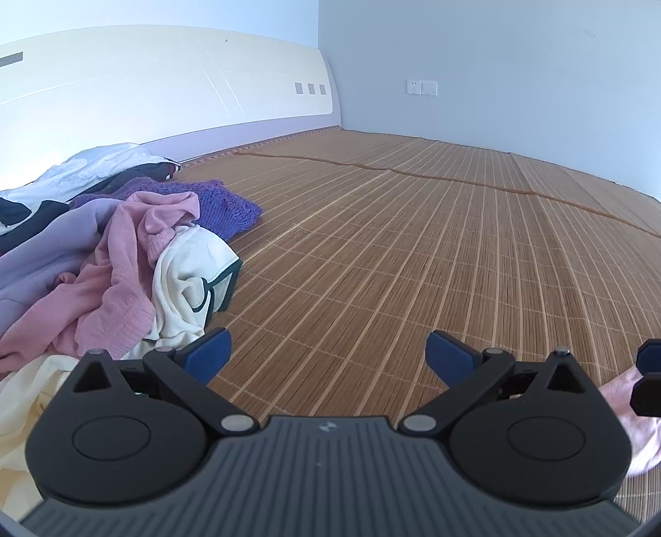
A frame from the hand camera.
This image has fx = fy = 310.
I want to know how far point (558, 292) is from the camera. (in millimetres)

~285 millimetres

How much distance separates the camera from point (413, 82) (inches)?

~55.9 inches

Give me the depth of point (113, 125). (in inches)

~23.8 inches

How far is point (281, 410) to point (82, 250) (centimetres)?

~21.2 centimetres

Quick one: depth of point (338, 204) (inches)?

~20.4 inches

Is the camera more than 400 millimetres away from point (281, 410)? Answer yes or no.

No

